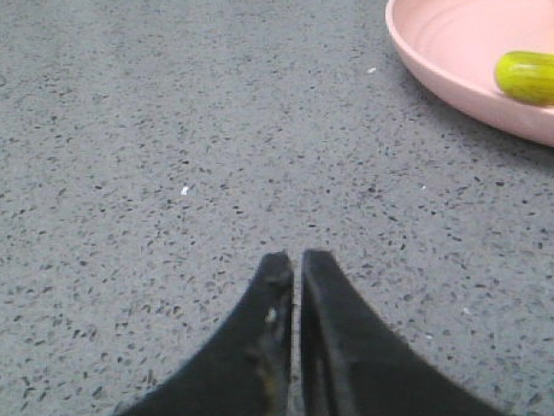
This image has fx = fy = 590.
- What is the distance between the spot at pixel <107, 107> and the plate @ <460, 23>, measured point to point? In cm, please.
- Roughly 18.5 centimetres in a straight line.
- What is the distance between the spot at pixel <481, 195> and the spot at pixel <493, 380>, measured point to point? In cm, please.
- Roughly 7.4 centimetres in a straight line.
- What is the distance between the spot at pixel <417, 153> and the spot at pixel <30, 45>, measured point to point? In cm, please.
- Roughly 23.5 centimetres in a straight line.
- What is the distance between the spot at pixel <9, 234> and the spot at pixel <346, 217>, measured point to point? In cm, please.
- Roughly 11.5 centimetres in a straight line.
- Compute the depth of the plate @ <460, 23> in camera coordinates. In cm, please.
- Around 30.4 centimetres.
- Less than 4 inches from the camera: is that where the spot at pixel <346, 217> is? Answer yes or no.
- no
